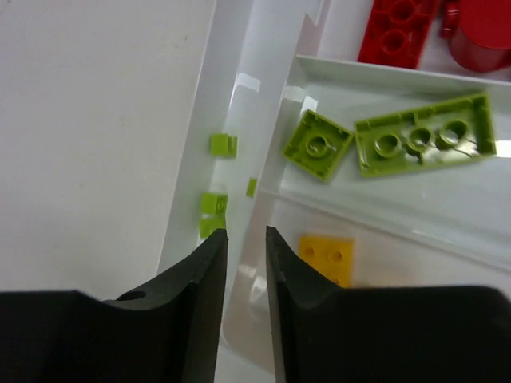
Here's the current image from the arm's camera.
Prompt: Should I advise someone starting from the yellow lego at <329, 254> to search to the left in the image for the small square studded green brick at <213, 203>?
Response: yes

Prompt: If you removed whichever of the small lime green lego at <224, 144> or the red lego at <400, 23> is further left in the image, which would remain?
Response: the red lego

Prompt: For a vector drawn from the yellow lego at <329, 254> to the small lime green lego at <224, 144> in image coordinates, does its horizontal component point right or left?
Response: left

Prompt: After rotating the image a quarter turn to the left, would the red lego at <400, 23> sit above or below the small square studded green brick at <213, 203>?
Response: above

